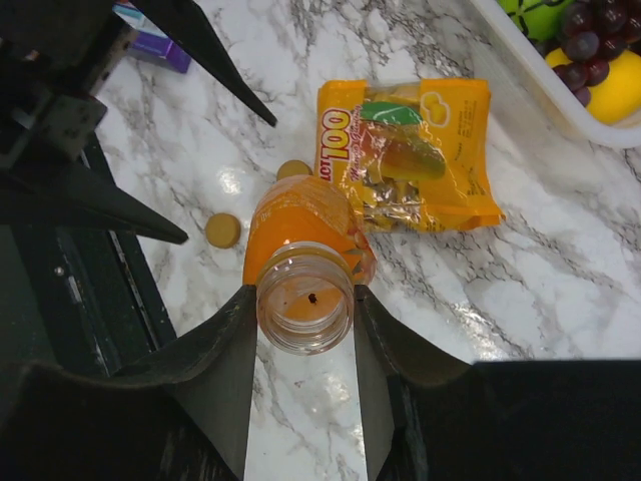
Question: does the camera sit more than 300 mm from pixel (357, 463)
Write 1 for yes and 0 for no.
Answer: 1

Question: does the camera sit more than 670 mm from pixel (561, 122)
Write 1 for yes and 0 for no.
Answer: 0

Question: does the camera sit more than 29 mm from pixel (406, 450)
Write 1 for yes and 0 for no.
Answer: 1

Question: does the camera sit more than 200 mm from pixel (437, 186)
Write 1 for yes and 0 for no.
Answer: 1

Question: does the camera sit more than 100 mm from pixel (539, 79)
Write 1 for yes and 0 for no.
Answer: 1

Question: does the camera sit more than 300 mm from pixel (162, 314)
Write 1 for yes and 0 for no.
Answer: 1

